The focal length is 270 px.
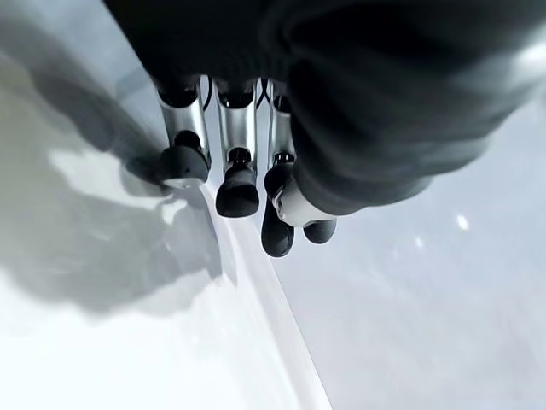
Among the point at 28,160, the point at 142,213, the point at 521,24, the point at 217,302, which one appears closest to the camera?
the point at 521,24

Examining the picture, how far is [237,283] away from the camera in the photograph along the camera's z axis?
0.151 m

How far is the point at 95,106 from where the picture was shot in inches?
3.62

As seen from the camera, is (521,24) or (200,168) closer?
(521,24)

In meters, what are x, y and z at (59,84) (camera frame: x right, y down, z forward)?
(-0.066, -0.041, 0.079)

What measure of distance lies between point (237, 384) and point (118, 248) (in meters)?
0.073

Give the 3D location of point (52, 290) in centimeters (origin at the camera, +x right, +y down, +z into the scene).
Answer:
(-4.5, 1.4, 5.3)

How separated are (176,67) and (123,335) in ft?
0.232

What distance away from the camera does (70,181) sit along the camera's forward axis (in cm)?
6.8

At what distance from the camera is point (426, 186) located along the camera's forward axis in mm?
70

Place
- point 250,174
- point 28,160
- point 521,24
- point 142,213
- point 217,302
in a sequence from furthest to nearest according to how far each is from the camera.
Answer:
1. point 250,174
2. point 217,302
3. point 142,213
4. point 28,160
5. point 521,24

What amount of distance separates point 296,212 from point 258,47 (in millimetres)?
56

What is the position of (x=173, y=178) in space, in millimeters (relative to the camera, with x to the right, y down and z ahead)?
(-45, -18, 115)

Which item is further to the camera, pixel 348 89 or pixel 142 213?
pixel 142 213

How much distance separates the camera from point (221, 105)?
0.133 meters

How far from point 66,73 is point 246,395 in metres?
0.134

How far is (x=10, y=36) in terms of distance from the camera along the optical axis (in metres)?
0.070

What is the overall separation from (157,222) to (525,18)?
10.6 centimetres

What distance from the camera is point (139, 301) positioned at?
7.4cm

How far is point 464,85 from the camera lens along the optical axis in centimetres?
4.2

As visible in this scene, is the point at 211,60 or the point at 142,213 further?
the point at 142,213

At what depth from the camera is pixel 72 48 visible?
0.309 feet

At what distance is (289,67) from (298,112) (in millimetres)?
10
